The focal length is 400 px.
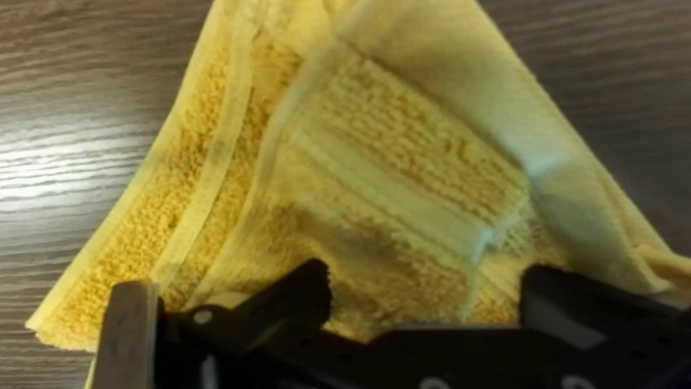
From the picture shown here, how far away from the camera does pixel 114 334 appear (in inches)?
3.47

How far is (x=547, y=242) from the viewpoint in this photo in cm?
12.3

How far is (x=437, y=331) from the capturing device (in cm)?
9.1

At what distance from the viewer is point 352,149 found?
122mm

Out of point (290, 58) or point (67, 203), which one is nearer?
point (290, 58)

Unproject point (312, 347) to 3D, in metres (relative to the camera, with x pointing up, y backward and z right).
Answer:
(-0.032, -0.083, -0.007)

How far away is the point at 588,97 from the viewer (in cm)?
10.9

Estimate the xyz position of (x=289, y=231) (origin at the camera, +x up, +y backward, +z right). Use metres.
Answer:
(-0.012, -0.132, -0.019)

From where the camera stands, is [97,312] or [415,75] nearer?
[415,75]

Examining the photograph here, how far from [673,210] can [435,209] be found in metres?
0.070

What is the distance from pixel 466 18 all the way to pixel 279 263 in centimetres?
9.3

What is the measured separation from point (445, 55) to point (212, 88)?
69 mm

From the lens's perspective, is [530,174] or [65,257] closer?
[530,174]

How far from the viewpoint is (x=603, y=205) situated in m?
0.113

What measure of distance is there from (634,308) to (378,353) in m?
0.068

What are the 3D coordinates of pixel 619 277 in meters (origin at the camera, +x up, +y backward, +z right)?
(-0.024, -0.116, 0.080)

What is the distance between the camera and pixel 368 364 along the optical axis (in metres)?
0.076

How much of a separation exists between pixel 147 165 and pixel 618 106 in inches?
5.59

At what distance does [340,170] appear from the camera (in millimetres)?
122

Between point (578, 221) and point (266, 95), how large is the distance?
0.100 m

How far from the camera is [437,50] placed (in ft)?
0.360
